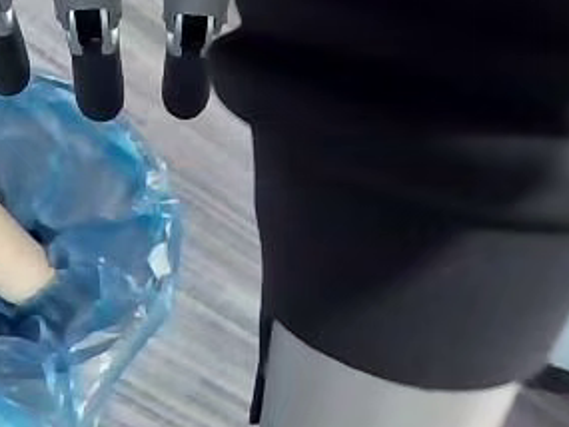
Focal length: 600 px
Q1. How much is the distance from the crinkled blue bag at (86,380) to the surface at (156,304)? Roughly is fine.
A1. Just about 9 centimetres.

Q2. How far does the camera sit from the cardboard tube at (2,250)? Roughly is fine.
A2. About 49 centimetres from the camera.

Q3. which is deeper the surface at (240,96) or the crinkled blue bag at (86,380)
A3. I'd go with the crinkled blue bag at (86,380).

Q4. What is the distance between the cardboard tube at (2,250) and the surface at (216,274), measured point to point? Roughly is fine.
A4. It's about 33 centimetres.

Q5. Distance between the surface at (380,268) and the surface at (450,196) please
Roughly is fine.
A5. Around 1 centimetre.

